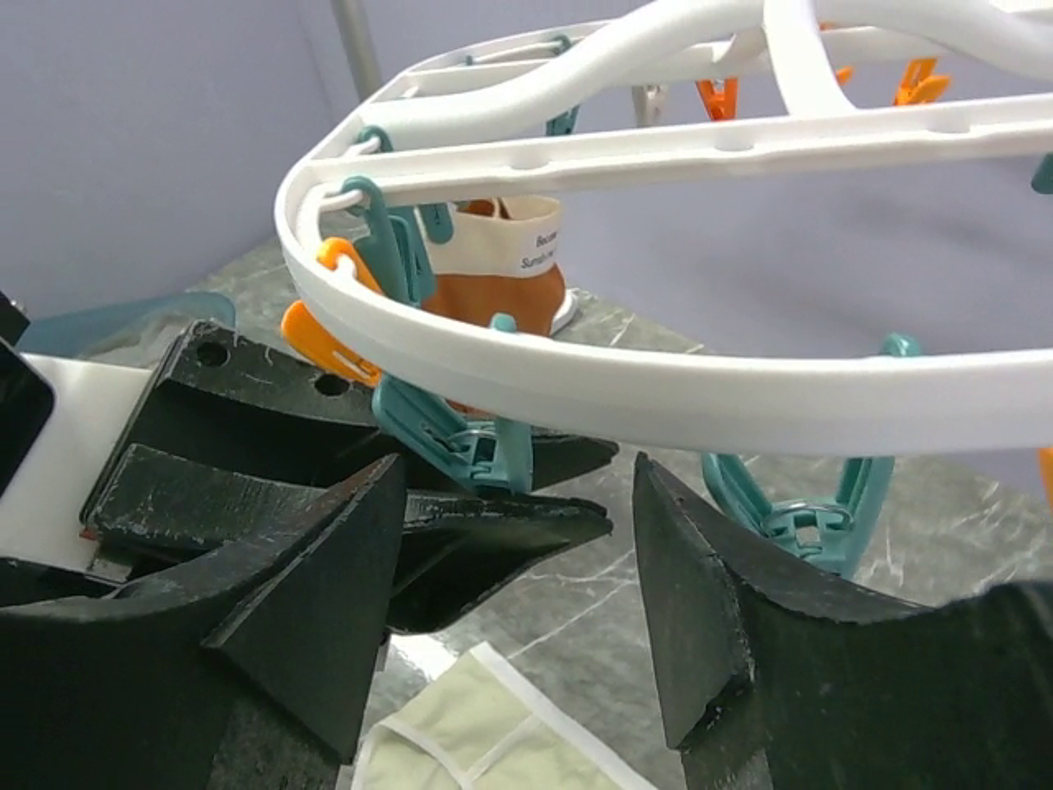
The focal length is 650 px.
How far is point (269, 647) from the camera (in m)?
0.077
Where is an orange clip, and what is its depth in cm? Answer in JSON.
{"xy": [305, 344], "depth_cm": 17.8}
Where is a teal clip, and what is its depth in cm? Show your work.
Position in the image: (487, 453)
Opposite edges: (374, 412), (532, 469)
Apparent size = sqrt((532 - 374)**2 + (469 - 412)**2) = 168 px
True size ~ 4.1 cm
Distance from the camera = focal length * true size / apparent size = 650 * 4.1 / 168 = 15.9 cm
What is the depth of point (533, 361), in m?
0.117
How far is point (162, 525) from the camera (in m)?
0.153
